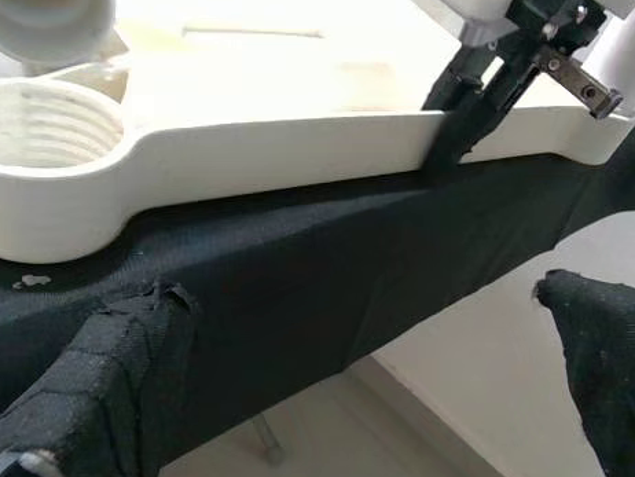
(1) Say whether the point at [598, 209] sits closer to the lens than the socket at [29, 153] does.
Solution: no
